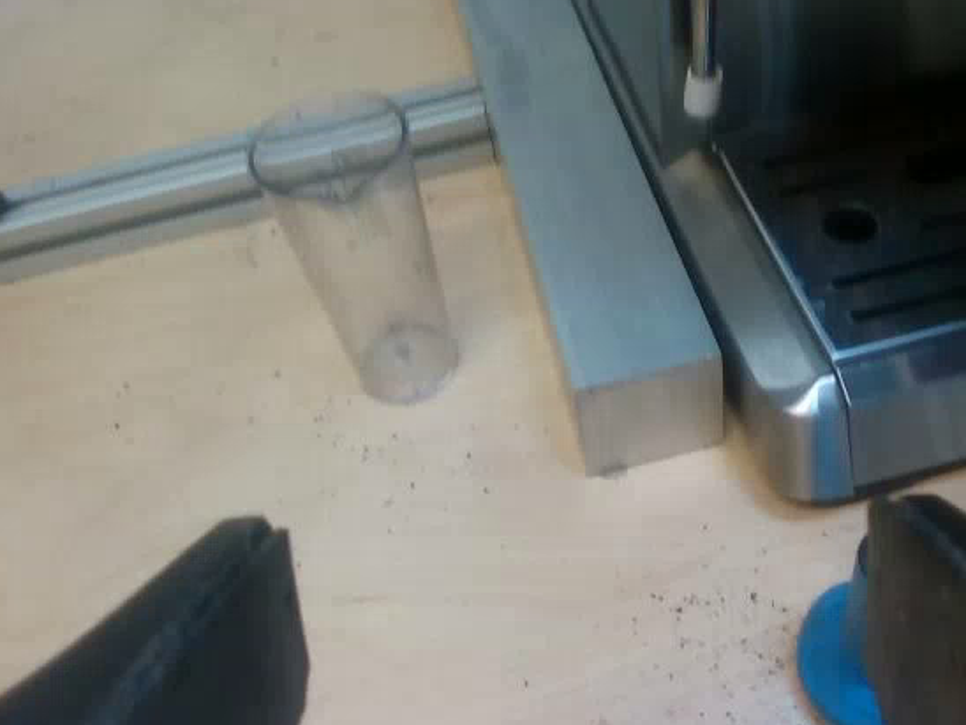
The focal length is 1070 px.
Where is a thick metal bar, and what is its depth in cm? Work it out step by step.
Pixel: (582, 223)
Endpoints: (511, 183), (633, 149)
Size in the image = √((633 - 511)² + (183 - 149)²) = 127 px
Physical size ≈ 5.0 cm
Distance = focal length × physical size / size in the image = 1070 × 5.0 / 127 = 42.1 cm
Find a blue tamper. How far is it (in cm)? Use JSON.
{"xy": [832, 664], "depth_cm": 31.6}
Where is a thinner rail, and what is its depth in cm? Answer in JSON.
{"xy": [177, 196], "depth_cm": 48.9}
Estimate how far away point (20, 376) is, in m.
0.46
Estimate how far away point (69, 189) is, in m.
0.49
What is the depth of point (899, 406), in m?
0.33
